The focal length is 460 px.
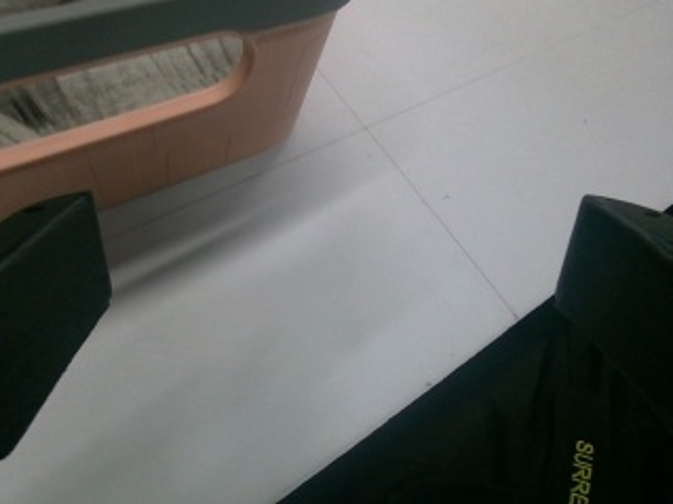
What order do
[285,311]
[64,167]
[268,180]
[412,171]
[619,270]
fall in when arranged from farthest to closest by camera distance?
[412,171]
[268,180]
[285,311]
[64,167]
[619,270]

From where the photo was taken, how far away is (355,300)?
17.6 centimetres

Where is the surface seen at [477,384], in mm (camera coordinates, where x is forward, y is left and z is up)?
(174, -52, -49)

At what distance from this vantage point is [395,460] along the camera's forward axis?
0.15 metres

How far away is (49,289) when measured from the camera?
0.07 m

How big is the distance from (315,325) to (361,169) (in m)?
0.07

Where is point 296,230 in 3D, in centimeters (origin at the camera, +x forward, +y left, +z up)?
(18.3, 1.6, 0.8)

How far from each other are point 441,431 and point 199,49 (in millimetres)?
166

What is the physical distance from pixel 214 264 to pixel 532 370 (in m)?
0.13

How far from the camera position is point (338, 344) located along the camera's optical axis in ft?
0.55

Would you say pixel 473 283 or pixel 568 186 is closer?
pixel 473 283

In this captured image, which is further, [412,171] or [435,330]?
[412,171]

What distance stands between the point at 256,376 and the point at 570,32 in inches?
10.92

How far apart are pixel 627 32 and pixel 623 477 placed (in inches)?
10.52

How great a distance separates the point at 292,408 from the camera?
0.15 m

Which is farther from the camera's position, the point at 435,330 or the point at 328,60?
the point at 328,60

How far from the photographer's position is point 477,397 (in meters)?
0.17

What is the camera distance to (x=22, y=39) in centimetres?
8.6

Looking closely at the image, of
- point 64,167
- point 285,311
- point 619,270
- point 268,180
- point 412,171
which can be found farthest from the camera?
point 412,171

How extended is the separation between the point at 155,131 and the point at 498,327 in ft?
0.48

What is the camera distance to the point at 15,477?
0.411 feet

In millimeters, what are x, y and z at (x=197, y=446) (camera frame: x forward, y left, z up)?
(141, 44, -61)

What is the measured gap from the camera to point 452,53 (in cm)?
25.3
